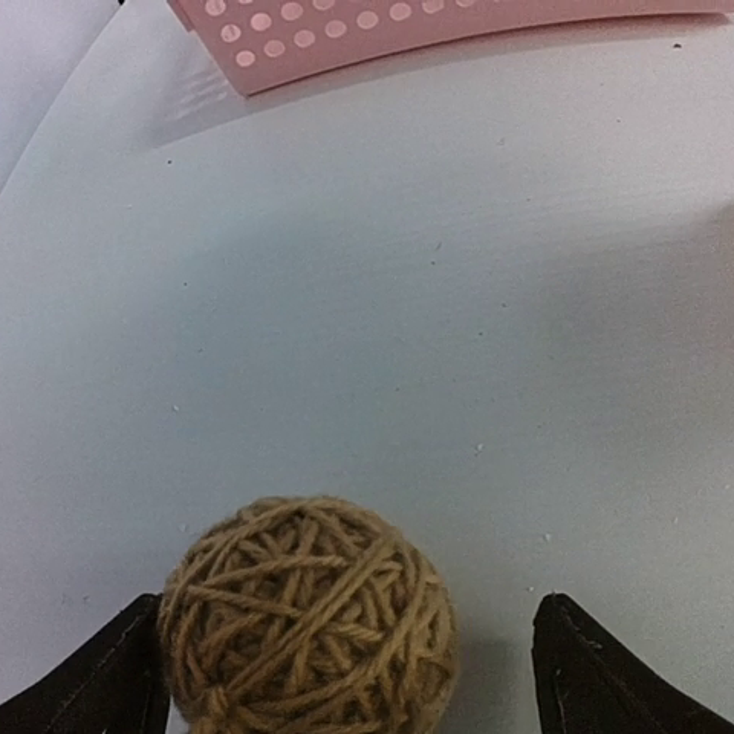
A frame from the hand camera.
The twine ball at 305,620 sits 2.6 cm from the gripper's fingertips.
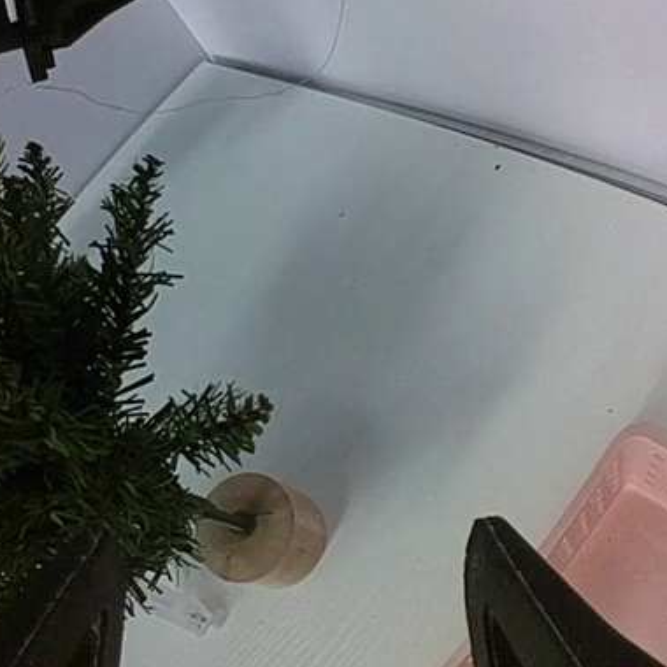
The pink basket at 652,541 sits 30.2 cm from the gripper's fingertips.
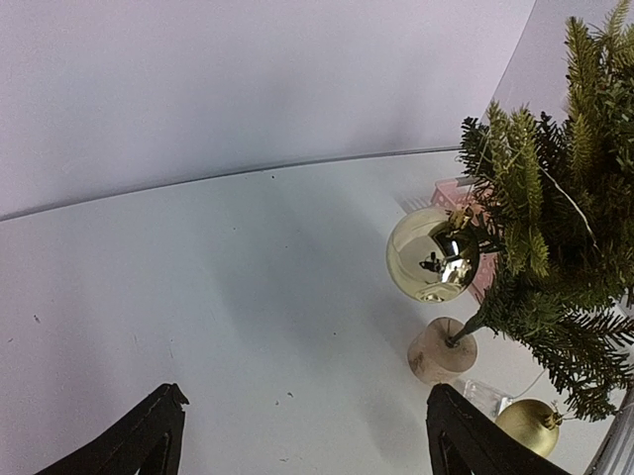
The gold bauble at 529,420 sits 21.1 cm from the gripper's fingertips.
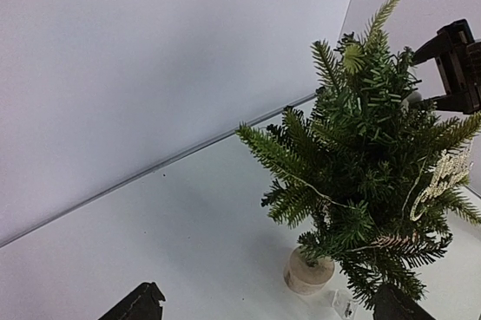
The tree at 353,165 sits 14.6 cm from the gripper's fingertips.
